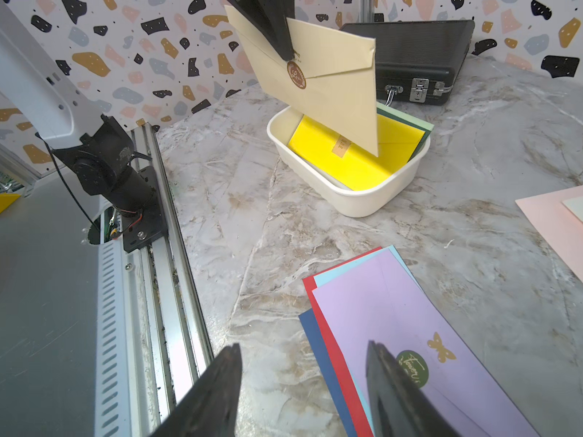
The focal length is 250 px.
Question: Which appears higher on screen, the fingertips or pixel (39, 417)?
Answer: In the photo, the fingertips appear higher than pixel (39, 417).

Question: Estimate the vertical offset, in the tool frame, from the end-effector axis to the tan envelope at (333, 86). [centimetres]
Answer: Looks like 8.7 cm up.

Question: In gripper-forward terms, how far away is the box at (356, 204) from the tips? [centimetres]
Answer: Something like 22.7 cm.

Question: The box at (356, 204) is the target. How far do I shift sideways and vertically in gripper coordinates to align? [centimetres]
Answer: You'd move 6.6 cm right and 4.0 cm down.

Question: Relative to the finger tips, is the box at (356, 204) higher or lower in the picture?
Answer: In the picture, the box at (356, 204) appears higher than the finger tips.

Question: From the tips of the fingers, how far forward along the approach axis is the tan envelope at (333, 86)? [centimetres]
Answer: Something like 20.0 cm.

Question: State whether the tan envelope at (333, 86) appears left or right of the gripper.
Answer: right

